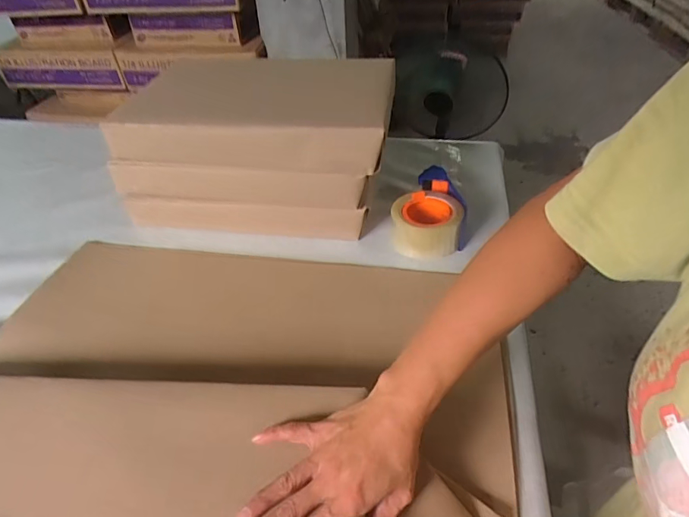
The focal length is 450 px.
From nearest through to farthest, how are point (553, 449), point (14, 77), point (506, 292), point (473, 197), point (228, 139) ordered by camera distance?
point (506, 292), point (228, 139), point (473, 197), point (553, 449), point (14, 77)

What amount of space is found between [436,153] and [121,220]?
0.590 m

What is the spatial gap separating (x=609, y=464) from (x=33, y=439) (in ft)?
4.239

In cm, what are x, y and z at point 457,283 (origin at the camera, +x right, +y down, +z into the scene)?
(9.2, 2.1, 36.4)

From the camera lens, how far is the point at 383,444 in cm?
34.2

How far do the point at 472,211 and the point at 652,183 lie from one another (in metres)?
0.400

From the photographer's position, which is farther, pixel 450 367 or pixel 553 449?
pixel 553 449

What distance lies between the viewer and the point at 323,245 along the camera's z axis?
687 millimetres

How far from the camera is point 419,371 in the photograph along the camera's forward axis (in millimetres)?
355

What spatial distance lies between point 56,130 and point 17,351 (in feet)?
1.895

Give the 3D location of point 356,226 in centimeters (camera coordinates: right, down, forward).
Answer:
(1.7, -4.8, 65.6)

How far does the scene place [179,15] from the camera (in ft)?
4.341

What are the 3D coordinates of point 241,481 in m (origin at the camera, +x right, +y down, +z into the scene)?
(-0.084, 0.182, 0.363)

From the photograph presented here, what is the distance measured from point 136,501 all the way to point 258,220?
0.409m

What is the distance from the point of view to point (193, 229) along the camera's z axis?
707 mm

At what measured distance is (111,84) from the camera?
1.468m

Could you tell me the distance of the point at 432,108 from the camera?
4.614 feet

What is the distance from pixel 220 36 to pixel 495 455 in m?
1.395

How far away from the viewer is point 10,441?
0.388 m

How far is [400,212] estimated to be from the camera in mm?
640

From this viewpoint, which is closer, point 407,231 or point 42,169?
point 407,231

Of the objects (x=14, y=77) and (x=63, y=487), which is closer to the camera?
(x=63, y=487)

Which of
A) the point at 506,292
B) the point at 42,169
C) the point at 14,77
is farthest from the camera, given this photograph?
the point at 14,77
